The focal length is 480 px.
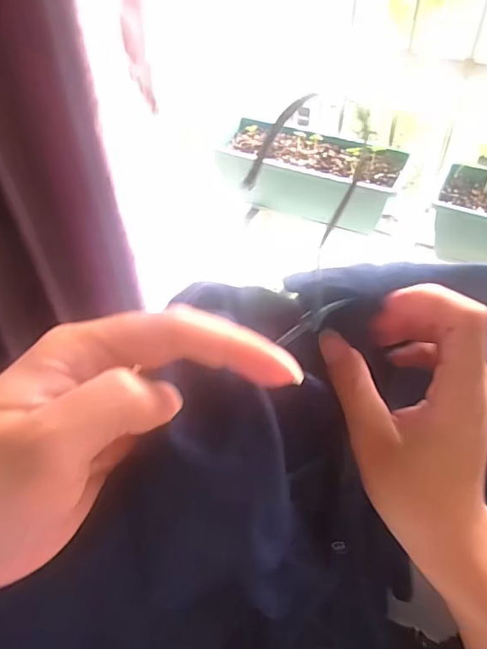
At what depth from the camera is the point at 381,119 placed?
1.056 meters

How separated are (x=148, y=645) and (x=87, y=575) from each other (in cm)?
5.9

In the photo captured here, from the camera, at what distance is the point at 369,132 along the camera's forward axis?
107.9 cm

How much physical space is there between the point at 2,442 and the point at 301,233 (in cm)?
104.9

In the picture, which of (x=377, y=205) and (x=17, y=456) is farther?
(x=377, y=205)

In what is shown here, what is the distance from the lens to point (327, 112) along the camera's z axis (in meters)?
1.091

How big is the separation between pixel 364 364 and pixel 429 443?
1.87 inches

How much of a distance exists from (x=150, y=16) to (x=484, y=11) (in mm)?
608

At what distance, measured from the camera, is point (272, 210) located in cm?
114.9

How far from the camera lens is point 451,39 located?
91.9cm

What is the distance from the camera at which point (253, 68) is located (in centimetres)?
106.3

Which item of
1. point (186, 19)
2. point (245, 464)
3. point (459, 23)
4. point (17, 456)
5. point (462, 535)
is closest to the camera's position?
point (17, 456)

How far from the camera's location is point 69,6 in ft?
1.036

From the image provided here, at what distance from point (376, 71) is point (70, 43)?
0.849 meters

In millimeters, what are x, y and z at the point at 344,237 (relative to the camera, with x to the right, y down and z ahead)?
(230, -195, 1103)

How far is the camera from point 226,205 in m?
1.114

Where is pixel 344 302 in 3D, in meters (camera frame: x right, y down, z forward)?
(0.046, -0.010, 0.218)

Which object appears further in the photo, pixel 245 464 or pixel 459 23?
pixel 459 23

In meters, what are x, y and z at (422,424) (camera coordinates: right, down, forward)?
(0.084, 0.047, 0.220)

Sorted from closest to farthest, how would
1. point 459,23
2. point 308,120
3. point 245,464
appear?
1. point 245,464
2. point 459,23
3. point 308,120

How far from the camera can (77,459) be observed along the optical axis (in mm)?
143

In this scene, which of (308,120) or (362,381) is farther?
(308,120)

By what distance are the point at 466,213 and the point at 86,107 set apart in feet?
2.667
